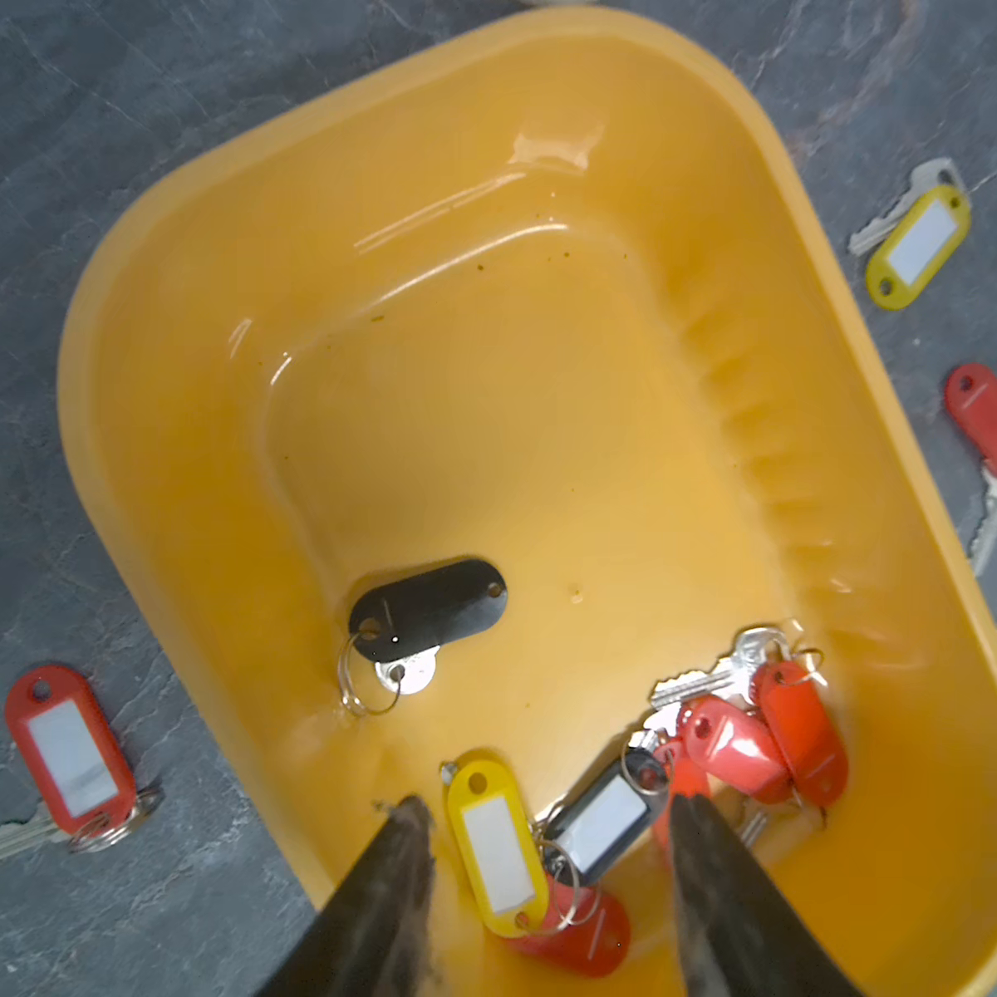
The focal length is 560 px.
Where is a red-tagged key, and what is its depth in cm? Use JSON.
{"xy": [980, 406], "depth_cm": 21.1}
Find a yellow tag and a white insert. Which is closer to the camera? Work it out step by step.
Yellow tag: at (935, 223), depth ≈ 20.6 cm
White insert: at (61, 732), depth ≈ 16.1 cm
Compare the depths: 16.1 < 20.6
Answer: white insert
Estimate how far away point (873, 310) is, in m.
0.207
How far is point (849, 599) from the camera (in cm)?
17.8
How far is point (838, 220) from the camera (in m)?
0.204
